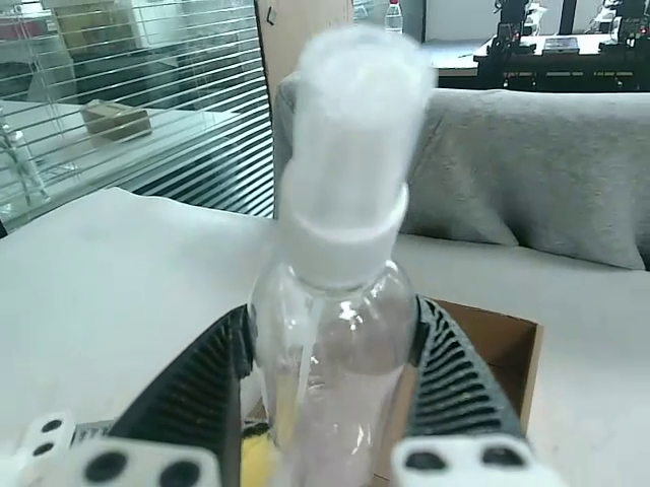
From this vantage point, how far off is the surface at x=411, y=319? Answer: 12.1 cm
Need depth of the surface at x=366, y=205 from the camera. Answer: 8.7 cm
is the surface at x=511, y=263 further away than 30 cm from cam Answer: yep
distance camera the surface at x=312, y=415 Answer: 12.5 cm
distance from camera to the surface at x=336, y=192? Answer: 8.5 cm
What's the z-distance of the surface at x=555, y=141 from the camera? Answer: 39.5 cm
